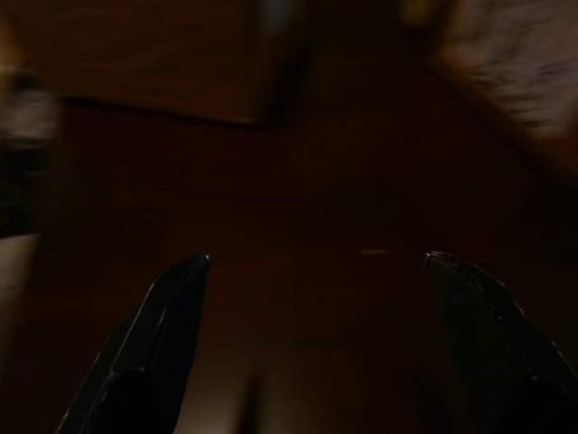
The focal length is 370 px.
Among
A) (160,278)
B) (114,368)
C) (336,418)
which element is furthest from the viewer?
(336,418)

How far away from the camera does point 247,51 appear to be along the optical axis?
0.856ft

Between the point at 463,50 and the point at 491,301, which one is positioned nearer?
the point at 491,301

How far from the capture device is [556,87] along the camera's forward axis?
0.280 m

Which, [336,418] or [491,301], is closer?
[491,301]

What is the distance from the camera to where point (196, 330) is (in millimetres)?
95

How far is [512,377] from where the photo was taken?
0.068m

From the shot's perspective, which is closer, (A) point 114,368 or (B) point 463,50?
(A) point 114,368

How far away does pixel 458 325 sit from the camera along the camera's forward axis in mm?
89

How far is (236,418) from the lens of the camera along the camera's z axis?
0.141 m

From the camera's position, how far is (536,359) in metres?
0.066

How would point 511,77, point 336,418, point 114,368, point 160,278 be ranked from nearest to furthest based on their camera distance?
point 114,368
point 160,278
point 336,418
point 511,77

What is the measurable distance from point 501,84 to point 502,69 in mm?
13

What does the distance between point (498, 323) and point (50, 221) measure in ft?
0.771

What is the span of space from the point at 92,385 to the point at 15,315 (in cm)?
14.4

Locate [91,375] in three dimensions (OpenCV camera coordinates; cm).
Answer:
(-3.6, 3.1, 6.4)

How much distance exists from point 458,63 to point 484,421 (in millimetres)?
372

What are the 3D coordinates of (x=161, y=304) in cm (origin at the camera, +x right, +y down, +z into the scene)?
(-2.8, 2.1, 7.7)

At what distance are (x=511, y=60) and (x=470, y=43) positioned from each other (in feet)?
0.162

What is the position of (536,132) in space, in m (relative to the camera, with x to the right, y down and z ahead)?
(0.208, -0.061, 0.298)

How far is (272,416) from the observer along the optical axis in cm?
14.2

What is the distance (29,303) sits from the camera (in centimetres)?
17.4
